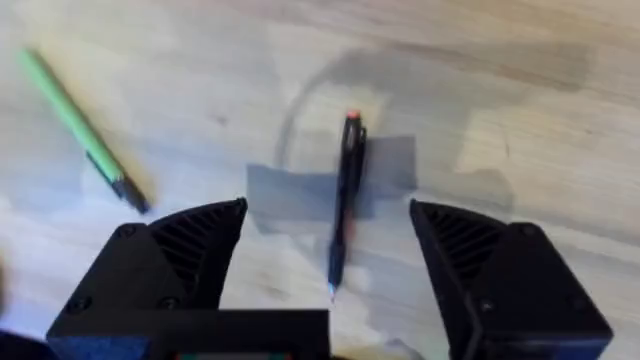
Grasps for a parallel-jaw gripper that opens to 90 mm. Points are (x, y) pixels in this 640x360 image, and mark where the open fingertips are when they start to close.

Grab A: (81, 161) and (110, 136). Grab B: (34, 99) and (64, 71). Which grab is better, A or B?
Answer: A

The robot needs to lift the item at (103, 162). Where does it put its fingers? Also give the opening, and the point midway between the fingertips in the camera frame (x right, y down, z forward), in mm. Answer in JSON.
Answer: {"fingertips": [[75, 150], [104, 130]], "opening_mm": 31, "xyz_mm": [-180, -26, 280]}

